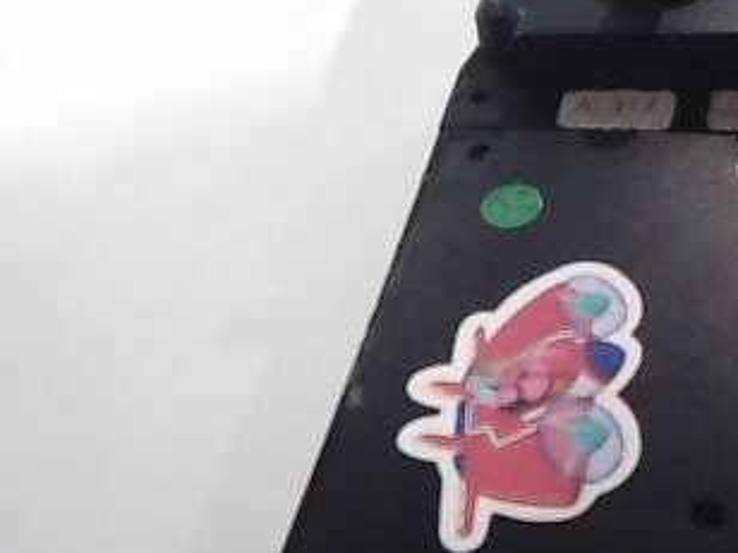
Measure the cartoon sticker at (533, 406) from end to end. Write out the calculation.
Actual size ≈ 3.5 cm
Edge pixels: (417, 459), (638, 360)
Apparent size = √((638 − 417)² + (459 − 360)²) = 242 px
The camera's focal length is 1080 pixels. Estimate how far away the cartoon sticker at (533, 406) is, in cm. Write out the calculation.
Depth = focal length × actual size ÷ apparent size = 1080 × 3.5 ÷ 242 = 15.6 cm
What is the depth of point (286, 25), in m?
0.26
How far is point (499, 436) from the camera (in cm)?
15.0
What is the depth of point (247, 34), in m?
0.26
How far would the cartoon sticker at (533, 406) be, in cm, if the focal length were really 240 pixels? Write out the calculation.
Depth = focal length × actual size ÷ apparent size = 240 × 3.5 ÷ 242 = 3.5 cm
